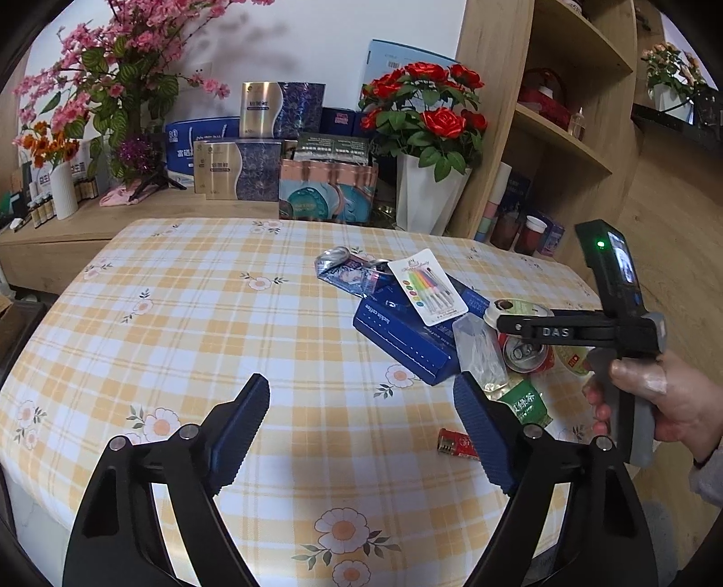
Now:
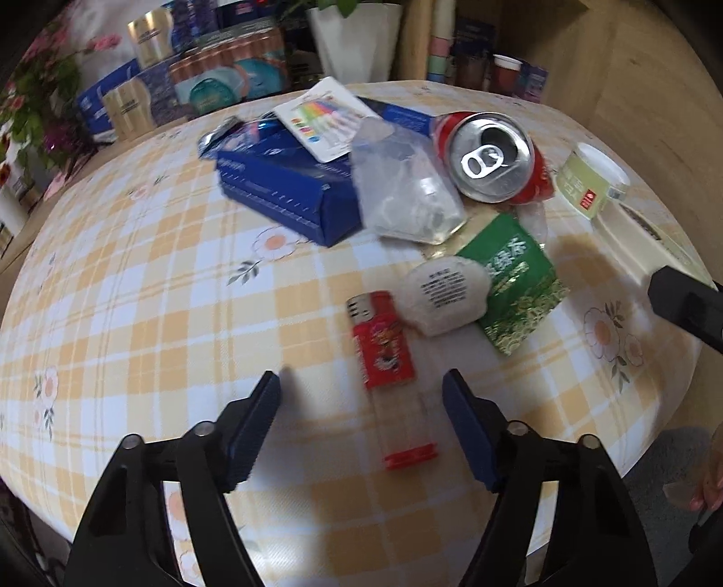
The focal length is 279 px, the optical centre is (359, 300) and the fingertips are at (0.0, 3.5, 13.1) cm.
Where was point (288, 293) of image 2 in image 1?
[413, 409]
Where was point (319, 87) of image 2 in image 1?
[420, 255]
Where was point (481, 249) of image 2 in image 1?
[511, 397]
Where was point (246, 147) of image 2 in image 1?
[367, 290]
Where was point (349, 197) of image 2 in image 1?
[455, 362]
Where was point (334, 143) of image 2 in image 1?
[432, 311]
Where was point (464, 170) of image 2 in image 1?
[511, 355]
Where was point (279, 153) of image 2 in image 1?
[396, 307]
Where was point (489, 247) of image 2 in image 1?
[516, 396]
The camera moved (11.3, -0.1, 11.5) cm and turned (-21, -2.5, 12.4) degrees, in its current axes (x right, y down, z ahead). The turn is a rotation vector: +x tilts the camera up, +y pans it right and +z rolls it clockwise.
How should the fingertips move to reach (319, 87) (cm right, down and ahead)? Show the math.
Match in image 1: (420, 255)
Lens distortion: too large to triangulate
Depth by eye ≈ 21.8 cm
Right of the camera ≈ -4.0 cm
Down from the camera ≈ -21.5 cm
Offset = (right, down, depth) - fingertips = (-4.0, -21.5, 21.8) - (0.0, 3.5, 13.1) = (-4.0, -25.0, 8.7) cm
Would the fingertips close on that exact spot? no
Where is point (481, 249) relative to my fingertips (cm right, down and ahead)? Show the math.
Match in image 1: (511, 397)
Lens distortion: too large to triangulate
Depth by eye ≈ 14.0 cm
Right of the camera ≈ 6.6 cm
Down from the camera ≈ -2.7 cm
Offset = (right, down, depth) - fingertips = (6.6, -2.7, 14.0) - (0.0, 3.5, 13.1) = (6.6, -6.2, 0.9) cm
Would the fingertips close on that exact spot? no
